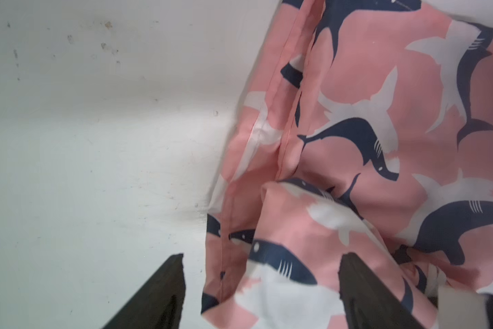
> Estimate the distance between the camera and the pink shark-print shorts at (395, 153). [inches] Round it. Use a full sentence.
In this image, the depth of the pink shark-print shorts is roughly 9 inches.
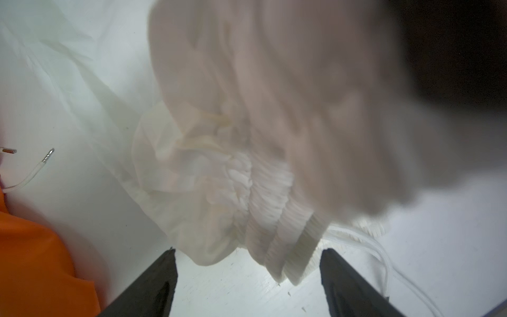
> Estimate the distance between the camera and the white drawstring at (370, 245). [inches] Round it. Use a full sentence.
In this image, the depth of the white drawstring at (370, 245) is roughly 6 inches.
